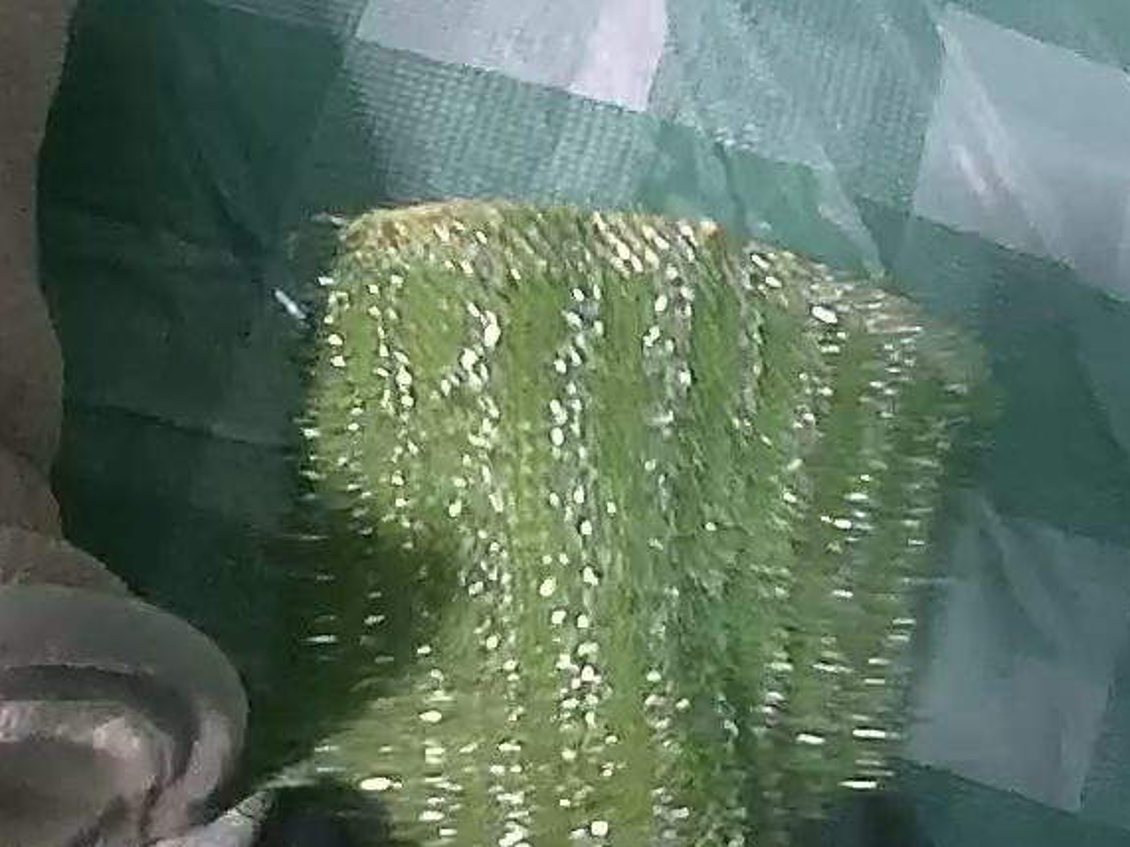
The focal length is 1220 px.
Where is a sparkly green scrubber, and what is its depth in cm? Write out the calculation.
Pixel: (614, 468)
Endpoints: (296, 734), (842, 784)
Apparent size = sqrt((842 - 296)**2 + (784 - 734)**2) = 548 px
True size ~ 5.3 cm
Distance = focal length * true size / apparent size = 1220 * 5.3 / 548 = 11.8 cm
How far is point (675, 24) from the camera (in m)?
0.132
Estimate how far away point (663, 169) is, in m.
0.130
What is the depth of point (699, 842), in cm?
10.9
